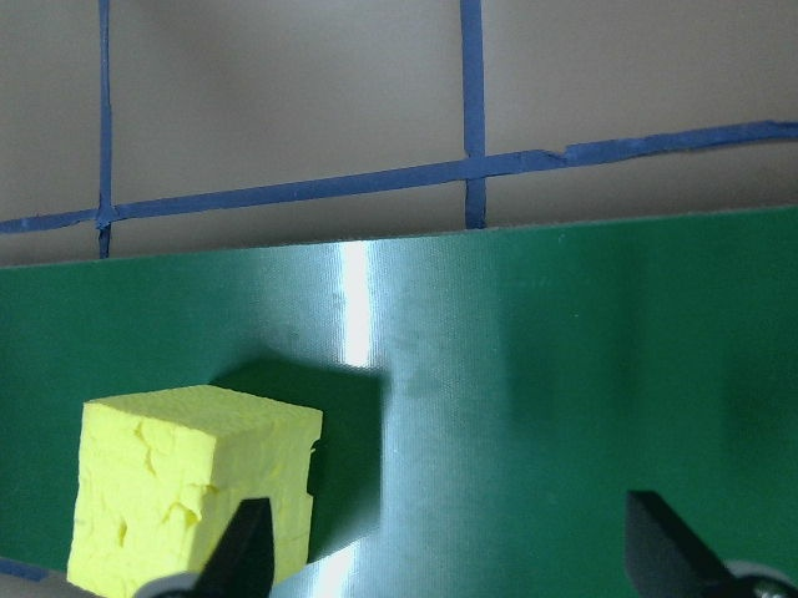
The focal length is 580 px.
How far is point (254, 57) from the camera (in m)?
0.320
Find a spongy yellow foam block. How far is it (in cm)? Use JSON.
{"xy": [170, 457], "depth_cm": 18.3}
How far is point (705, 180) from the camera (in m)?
0.232
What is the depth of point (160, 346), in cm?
25.7
